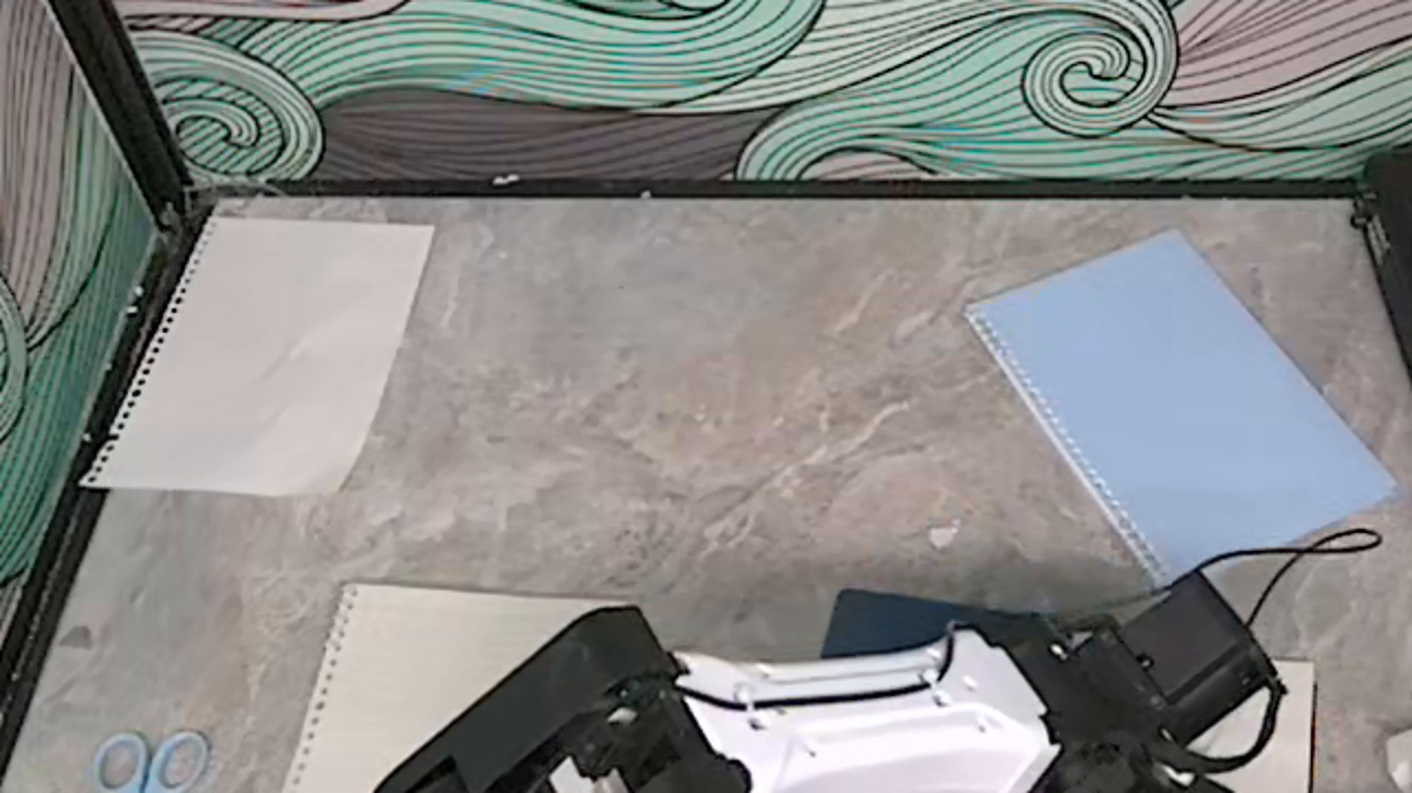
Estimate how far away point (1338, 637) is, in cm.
99.0
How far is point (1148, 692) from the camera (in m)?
0.711
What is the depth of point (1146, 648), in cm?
72.0
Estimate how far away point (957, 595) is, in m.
1.003
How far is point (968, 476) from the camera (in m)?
1.070
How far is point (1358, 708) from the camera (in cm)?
95.1
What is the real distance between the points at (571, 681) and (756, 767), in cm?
6.6
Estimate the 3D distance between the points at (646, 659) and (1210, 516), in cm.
59.2
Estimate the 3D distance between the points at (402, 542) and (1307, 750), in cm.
57.5
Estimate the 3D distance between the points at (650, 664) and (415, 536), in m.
0.552
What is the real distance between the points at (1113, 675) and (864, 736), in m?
0.190
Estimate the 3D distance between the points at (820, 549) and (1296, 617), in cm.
30.3
